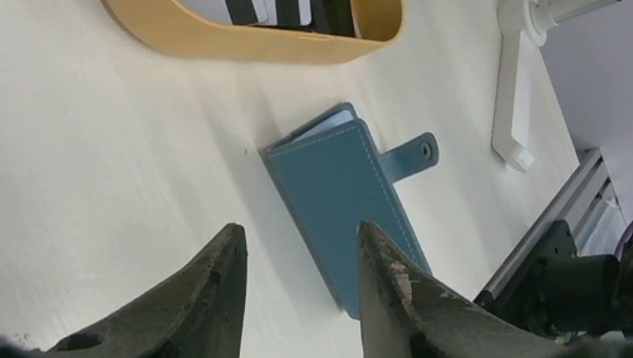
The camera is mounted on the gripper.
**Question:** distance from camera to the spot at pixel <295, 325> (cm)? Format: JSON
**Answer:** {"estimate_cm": 28.4}

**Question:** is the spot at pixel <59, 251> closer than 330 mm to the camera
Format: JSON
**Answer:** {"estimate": true}

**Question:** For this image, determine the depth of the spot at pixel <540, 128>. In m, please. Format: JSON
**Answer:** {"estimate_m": 0.583}

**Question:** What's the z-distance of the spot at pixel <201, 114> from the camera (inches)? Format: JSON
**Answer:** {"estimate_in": 10.5}

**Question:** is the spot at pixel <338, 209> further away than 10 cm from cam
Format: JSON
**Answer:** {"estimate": true}

